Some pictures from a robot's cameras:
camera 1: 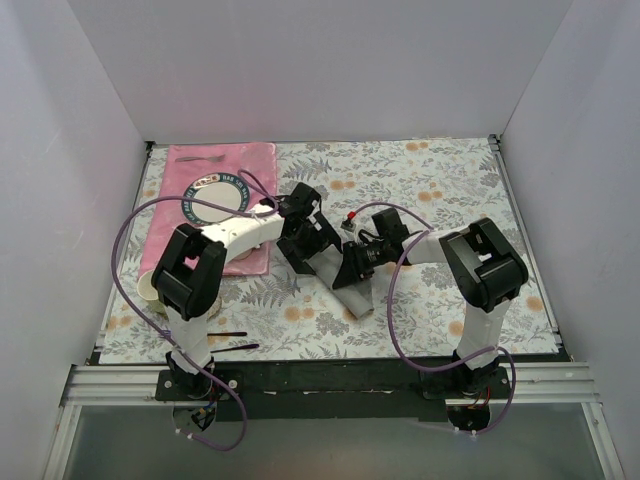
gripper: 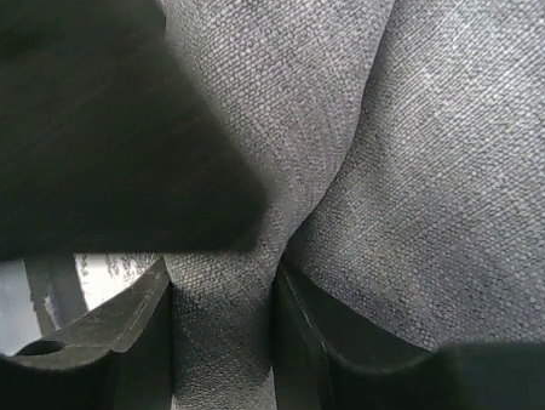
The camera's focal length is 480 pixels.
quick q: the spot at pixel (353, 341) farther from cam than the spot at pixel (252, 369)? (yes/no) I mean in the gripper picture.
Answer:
No.
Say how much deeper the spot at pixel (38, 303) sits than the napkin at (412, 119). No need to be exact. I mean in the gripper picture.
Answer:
277 mm.
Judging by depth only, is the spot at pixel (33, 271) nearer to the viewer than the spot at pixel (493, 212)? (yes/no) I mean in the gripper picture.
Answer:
No.
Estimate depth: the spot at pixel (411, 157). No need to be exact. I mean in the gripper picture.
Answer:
113 mm.
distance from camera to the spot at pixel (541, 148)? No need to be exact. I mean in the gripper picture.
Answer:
95 mm.
